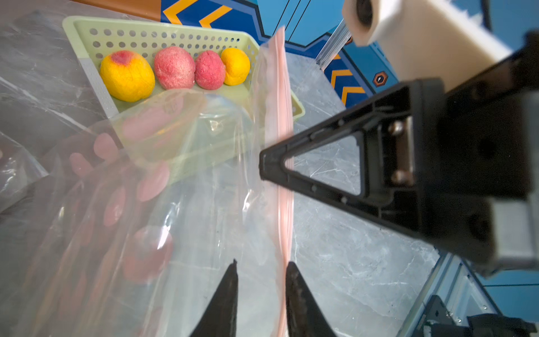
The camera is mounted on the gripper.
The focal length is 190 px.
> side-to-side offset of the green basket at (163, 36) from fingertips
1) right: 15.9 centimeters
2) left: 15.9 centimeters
2
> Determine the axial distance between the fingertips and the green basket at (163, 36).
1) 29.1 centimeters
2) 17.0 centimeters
1
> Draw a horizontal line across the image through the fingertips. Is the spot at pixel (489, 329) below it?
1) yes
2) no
1
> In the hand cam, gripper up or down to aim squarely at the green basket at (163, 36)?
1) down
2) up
2
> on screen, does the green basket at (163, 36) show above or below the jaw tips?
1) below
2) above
2
